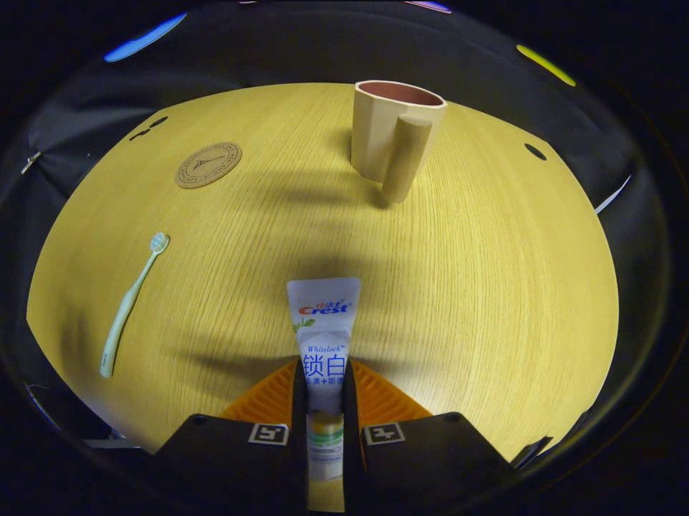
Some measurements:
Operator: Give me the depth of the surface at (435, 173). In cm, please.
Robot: 23.4
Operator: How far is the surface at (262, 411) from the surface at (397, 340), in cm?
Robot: 10.9
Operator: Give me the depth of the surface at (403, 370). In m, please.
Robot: 0.144
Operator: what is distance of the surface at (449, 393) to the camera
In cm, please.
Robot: 13.6
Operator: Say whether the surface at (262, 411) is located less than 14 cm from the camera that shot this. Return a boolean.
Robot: True
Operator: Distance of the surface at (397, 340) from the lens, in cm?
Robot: 15.4
